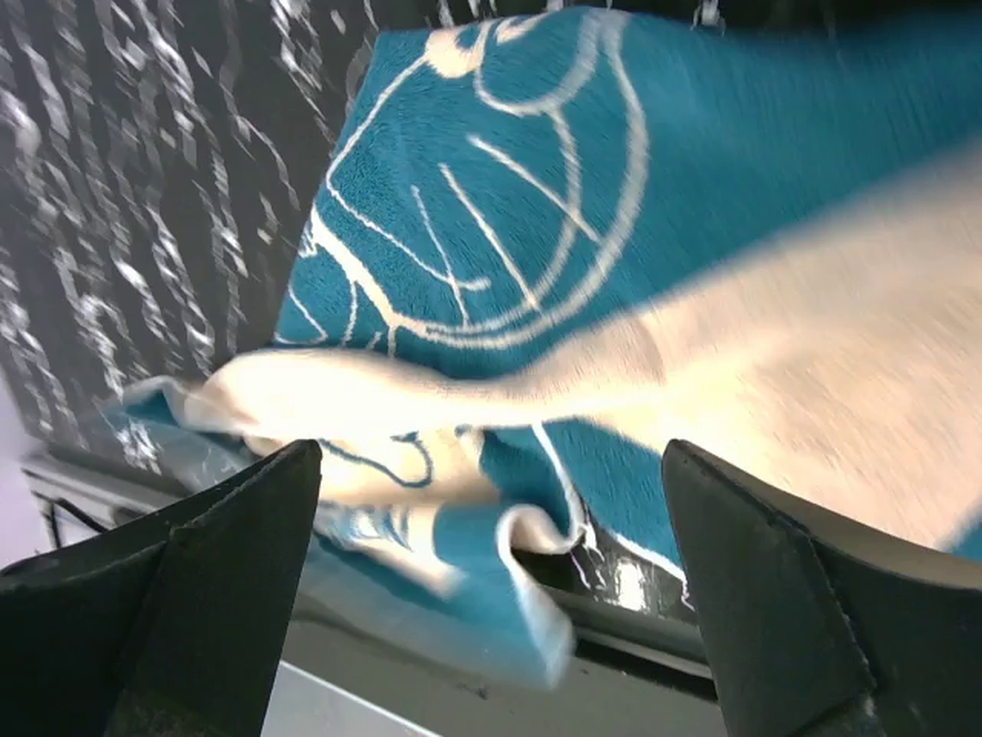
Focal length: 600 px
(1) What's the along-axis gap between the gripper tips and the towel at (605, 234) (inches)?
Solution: 3.9 inches.
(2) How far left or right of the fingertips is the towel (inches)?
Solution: Right by 1.6 inches.
